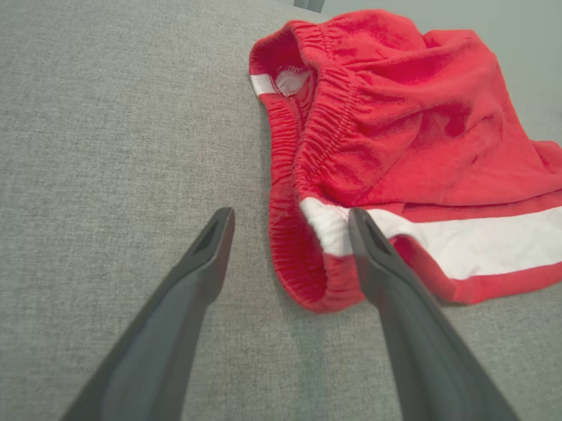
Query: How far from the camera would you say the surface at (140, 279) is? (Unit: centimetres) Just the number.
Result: 12.1
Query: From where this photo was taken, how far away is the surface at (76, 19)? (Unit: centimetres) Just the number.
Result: 19.5
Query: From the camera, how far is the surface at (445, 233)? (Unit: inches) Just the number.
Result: 6.7
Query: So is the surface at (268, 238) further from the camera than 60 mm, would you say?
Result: yes
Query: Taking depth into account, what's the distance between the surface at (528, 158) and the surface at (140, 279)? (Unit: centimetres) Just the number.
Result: 28.4
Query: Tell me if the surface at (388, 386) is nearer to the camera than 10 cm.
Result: no
